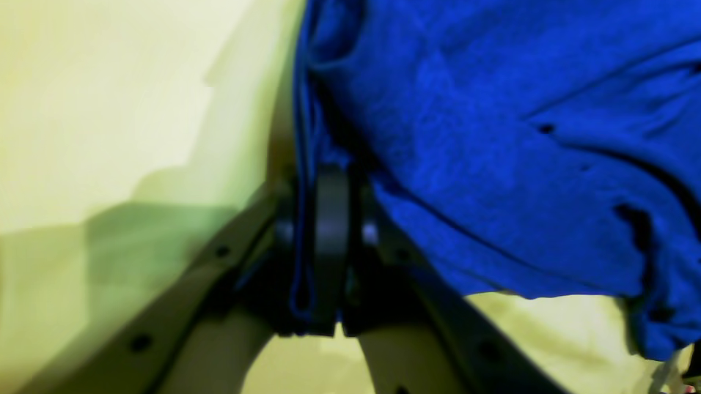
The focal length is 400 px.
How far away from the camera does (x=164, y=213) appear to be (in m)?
0.116

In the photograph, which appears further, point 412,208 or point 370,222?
point 412,208

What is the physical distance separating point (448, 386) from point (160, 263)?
93mm

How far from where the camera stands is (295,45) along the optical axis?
0.126 m

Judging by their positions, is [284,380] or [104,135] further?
[284,380]

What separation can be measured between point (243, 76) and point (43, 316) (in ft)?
0.294

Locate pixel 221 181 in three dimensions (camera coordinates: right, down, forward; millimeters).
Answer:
(-41, -5, 124)

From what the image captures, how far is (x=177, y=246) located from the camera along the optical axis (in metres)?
0.120

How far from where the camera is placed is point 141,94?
4.20 inches

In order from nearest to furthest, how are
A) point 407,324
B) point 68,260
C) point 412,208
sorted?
1. point 407,324
2. point 68,260
3. point 412,208

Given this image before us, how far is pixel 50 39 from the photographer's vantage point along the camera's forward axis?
0.308 feet

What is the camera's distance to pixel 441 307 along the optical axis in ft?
0.235

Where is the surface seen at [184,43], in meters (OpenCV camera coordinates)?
(-0.047, -0.043, 0.111)

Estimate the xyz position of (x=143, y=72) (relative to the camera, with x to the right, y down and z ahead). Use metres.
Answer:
(-0.057, -0.034, 0.106)

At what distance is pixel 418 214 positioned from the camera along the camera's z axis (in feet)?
0.461

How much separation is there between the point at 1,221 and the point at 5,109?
0.028m

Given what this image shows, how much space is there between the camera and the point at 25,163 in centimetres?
9.4

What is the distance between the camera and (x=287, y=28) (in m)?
0.124

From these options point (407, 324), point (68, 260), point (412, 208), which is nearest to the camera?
point (407, 324)
